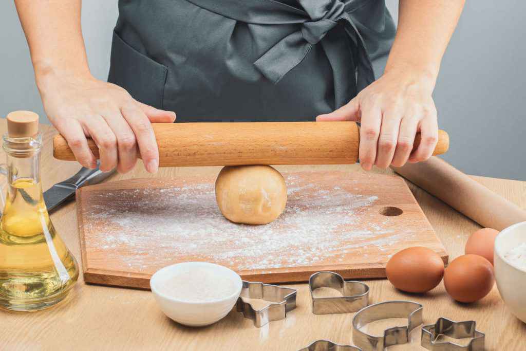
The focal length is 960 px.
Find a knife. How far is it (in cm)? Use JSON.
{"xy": [73, 185], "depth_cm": 116.4}
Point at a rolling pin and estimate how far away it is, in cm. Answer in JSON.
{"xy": [252, 144], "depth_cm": 107.6}
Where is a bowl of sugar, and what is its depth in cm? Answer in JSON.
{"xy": [196, 291], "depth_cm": 90.3}
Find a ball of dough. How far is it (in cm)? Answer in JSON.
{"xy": [250, 194], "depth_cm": 106.9}
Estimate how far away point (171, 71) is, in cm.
132.0
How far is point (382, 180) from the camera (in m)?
1.220
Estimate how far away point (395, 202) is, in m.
1.146
